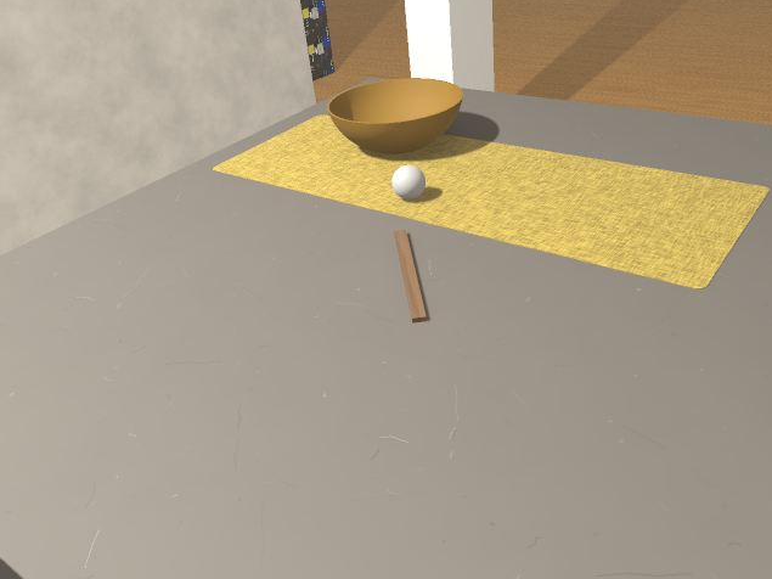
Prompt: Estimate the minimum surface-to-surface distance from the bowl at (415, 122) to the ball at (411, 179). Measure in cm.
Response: 7.7 cm

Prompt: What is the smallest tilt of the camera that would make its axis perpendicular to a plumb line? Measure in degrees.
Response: 32 deg

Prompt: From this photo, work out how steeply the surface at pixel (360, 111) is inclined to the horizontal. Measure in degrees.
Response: 55 deg

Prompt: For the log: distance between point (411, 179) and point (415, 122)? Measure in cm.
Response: 11.3 cm

